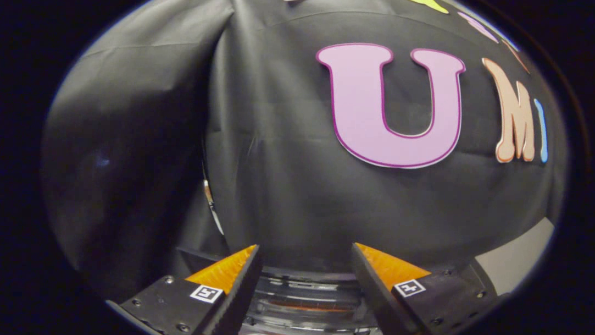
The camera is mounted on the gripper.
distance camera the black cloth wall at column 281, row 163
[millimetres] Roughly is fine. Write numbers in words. Three hundred eighty-four millimetres
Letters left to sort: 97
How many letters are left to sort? 97 letters
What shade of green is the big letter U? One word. Purple
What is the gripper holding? The gripper isn't holding anything.
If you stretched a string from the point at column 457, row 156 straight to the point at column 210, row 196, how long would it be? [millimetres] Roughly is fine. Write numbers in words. Five hundred thirty-eight millimetres
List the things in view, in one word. Letters, cloth, gripper
